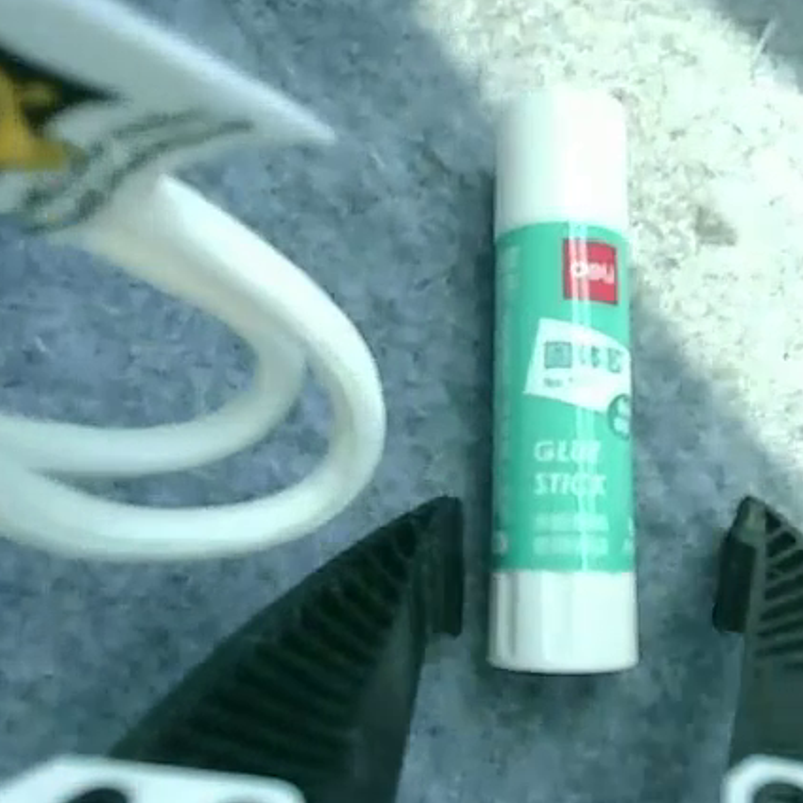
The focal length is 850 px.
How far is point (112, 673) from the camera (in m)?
0.123
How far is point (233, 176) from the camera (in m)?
0.141
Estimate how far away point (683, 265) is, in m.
0.136
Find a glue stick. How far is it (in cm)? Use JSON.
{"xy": [562, 611], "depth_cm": 10.8}
